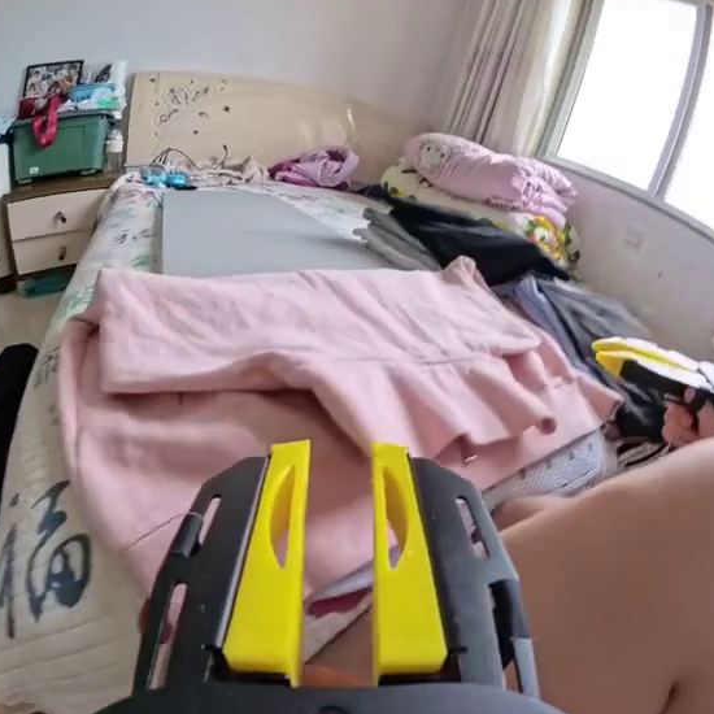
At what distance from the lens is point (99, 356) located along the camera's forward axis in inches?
11.93

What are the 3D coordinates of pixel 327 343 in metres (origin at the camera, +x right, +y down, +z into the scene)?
(-0.030, -0.014, 0.376)

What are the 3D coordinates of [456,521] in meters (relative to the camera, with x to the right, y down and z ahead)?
(0.025, 0.040, 0.082)

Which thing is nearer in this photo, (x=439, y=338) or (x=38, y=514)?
(x=38, y=514)

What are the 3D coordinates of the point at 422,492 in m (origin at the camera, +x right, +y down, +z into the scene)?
(0.018, 0.036, 0.092)

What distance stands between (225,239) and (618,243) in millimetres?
1947

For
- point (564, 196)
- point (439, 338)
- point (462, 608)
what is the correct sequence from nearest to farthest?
1. point (462, 608)
2. point (439, 338)
3. point (564, 196)

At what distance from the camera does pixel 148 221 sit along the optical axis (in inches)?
37.69

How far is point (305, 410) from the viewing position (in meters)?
0.29

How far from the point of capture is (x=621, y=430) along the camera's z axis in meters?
0.51

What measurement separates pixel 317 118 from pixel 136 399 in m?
2.60

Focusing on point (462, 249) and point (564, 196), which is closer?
point (462, 249)

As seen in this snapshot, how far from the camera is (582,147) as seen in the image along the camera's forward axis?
6.383 feet

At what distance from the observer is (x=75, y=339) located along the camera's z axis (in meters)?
0.34

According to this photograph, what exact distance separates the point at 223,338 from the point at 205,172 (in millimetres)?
1765

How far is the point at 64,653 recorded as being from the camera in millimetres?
125

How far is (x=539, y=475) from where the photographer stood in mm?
376

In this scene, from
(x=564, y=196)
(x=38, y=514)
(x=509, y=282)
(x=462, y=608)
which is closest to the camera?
(x=462, y=608)

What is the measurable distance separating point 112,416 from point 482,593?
0.30 metres

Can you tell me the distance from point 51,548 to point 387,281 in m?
0.54

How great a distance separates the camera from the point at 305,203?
1.60 metres
